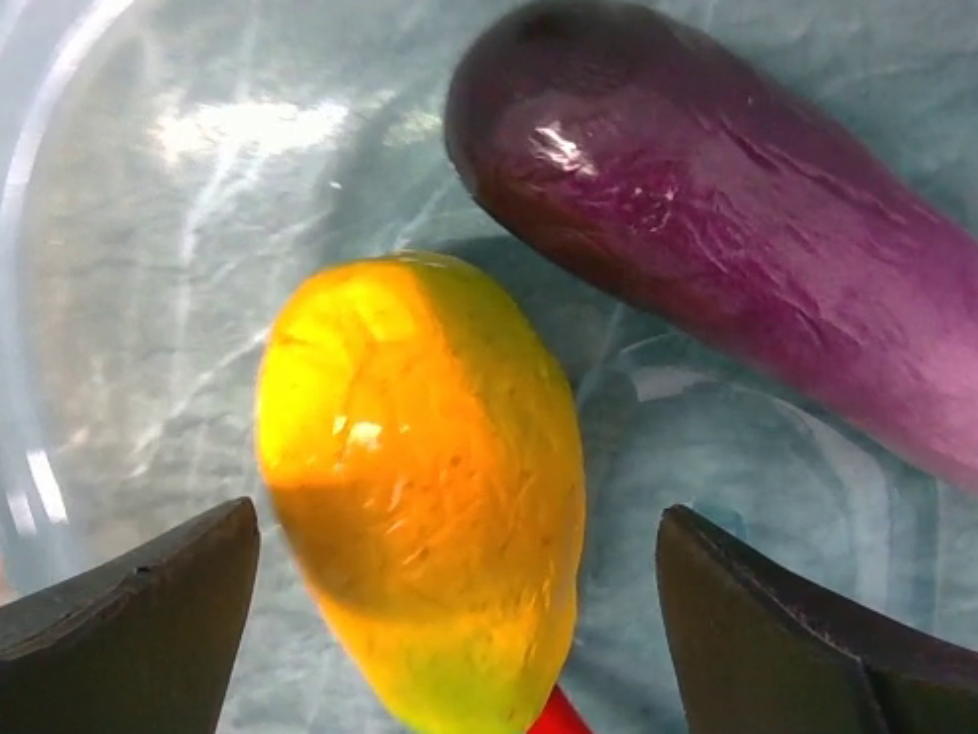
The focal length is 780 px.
(1) From this camera angle, which side of the eggplant near <761, 212> should you avoid searching to find the yellow fruit near <404, 450>: left or right?
Solution: right
(2) Looking from the camera, where would a wedge on the yellow fruit near <404, 450> stop it from drifting sideways into the eggplant near <761, 212>, right or left?
Solution: right
